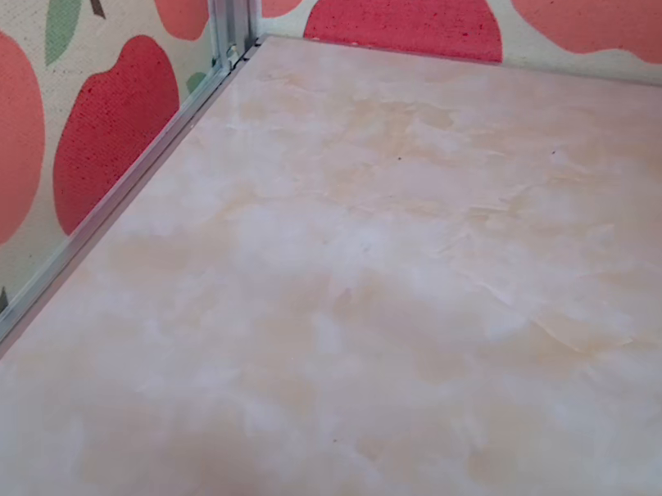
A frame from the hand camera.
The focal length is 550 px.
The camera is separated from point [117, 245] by 13.0 inches.
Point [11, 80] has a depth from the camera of 12.1 inches.
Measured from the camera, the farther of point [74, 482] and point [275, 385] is point [275, 385].
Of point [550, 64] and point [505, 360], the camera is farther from point [550, 64].
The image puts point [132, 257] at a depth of 12.8 inches.
